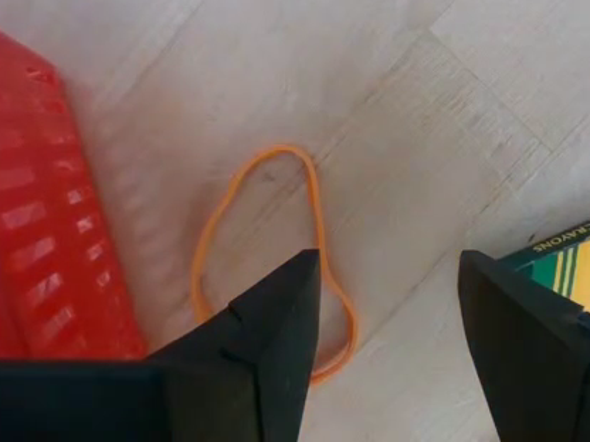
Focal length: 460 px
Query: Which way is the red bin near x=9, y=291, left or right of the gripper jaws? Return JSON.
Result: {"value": "left"}
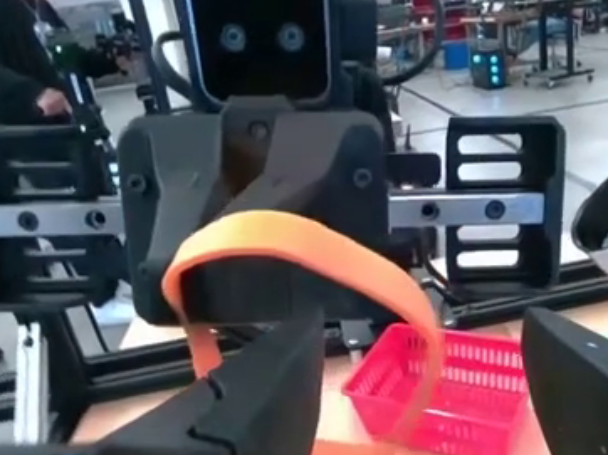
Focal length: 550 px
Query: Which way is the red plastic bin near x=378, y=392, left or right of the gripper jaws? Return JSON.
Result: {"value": "left"}
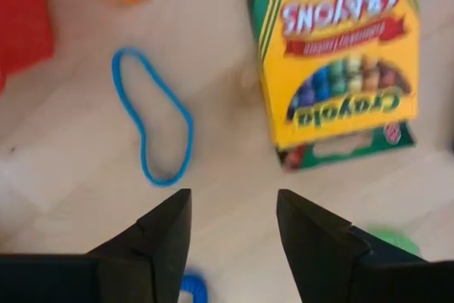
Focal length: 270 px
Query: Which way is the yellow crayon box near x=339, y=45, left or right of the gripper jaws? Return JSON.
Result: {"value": "right"}
